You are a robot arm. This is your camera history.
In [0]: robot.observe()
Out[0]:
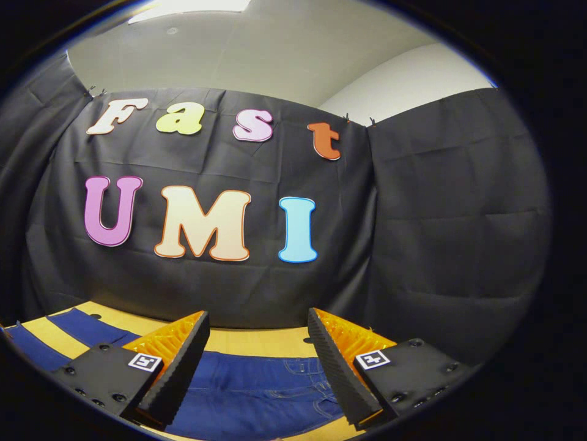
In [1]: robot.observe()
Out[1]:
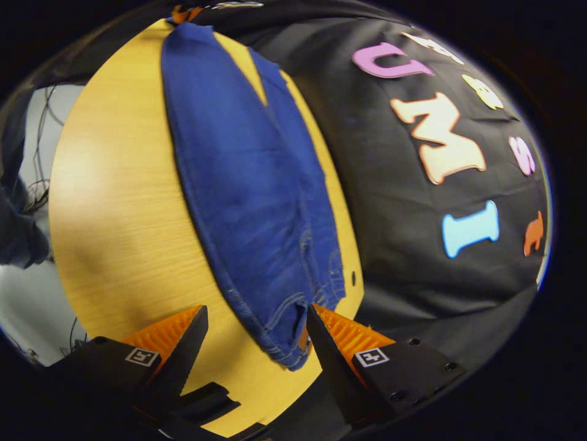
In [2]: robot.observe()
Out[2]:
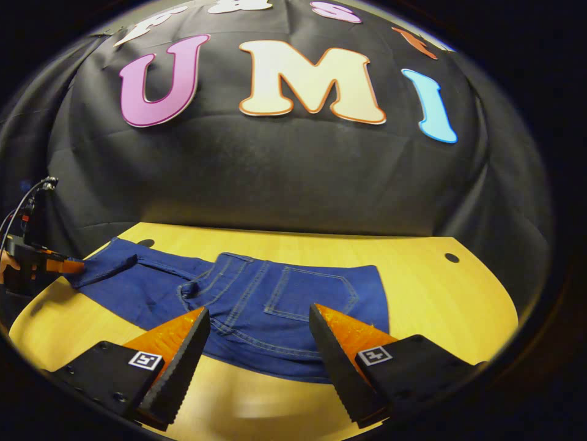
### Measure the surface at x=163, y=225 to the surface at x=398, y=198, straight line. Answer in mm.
718 mm

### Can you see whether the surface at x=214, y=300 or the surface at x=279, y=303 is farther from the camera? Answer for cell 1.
the surface at x=279, y=303

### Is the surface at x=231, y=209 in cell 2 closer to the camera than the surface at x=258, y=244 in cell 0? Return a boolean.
true

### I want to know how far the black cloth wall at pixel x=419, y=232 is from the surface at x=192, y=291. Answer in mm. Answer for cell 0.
1035 mm

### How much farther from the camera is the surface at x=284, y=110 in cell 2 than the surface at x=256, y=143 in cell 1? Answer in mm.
96 mm

